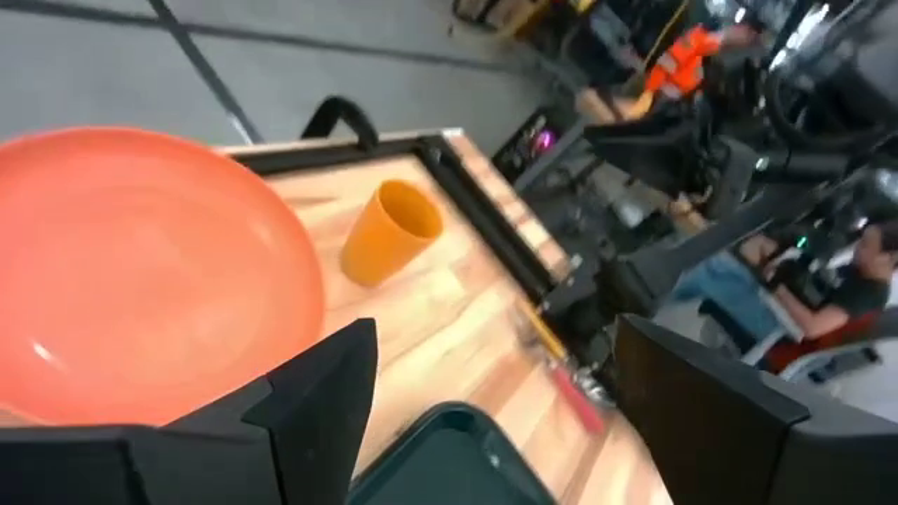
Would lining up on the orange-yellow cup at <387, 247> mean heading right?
No
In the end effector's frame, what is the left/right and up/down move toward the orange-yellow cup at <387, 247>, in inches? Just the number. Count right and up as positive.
[-2.9, -3.4]
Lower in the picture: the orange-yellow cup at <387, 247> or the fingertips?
The fingertips
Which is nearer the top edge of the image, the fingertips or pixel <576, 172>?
Pixel <576, 172>
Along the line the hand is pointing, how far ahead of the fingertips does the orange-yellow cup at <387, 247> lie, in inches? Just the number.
12.6
